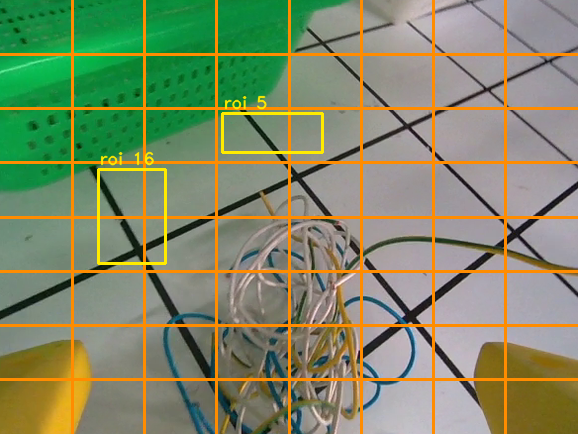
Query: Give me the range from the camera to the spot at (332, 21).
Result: 334 mm
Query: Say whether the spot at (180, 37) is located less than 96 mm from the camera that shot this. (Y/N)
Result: N
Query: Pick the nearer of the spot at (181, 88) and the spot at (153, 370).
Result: The spot at (153, 370)
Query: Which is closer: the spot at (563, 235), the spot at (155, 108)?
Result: The spot at (155, 108)
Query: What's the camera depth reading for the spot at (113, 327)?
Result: 169 mm
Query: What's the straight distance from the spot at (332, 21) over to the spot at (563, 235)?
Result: 240 mm
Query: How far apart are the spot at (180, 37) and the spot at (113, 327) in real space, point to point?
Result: 123 mm
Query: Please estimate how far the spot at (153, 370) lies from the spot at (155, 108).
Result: 121 mm
